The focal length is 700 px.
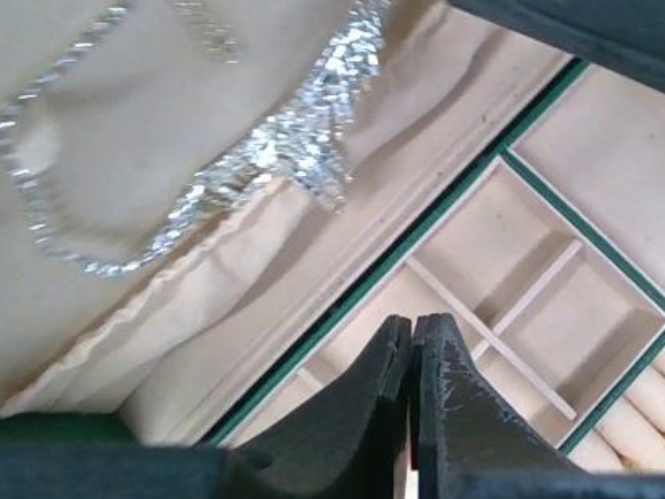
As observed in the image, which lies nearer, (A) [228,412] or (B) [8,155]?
(B) [8,155]

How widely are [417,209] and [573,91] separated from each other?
0.246 ft

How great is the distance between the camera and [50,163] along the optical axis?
0.475ft

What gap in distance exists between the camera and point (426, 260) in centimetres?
24.3

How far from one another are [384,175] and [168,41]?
0.106 metres

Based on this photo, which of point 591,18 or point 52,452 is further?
point 591,18

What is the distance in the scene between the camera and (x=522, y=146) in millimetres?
241

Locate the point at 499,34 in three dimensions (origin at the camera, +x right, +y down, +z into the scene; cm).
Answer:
(5.8, -7.5, 23.4)

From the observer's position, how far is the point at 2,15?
11.7 centimetres

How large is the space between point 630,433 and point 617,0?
17.7cm

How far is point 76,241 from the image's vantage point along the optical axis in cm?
16.7

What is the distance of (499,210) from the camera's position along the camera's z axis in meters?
0.245

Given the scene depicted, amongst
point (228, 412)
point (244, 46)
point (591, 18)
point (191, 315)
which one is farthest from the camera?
point (228, 412)

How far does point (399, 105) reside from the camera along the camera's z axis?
0.676 ft

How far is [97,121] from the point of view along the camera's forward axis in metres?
0.145

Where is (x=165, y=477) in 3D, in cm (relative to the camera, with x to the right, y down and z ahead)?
(-0.8, 1.1, 3.5)

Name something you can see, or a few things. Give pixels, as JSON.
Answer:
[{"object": "silvery glittery chain", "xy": [199, 110]}]

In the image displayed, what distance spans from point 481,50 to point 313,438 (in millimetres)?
184
